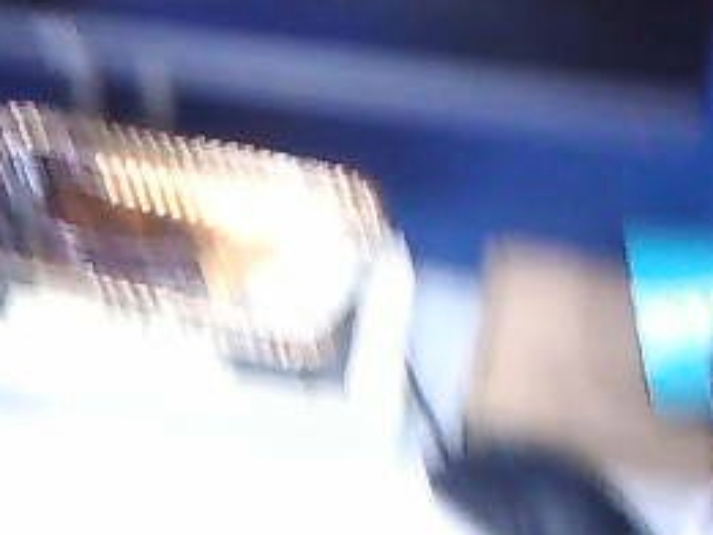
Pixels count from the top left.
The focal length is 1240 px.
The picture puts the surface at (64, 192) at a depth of 0.67 m.
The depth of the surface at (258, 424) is 0.61 m.
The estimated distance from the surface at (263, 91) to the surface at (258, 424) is 0.21 m.
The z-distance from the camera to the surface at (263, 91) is 0.72 m.
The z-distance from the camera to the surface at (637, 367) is 0.67 m.
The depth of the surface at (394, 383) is 0.62 m.
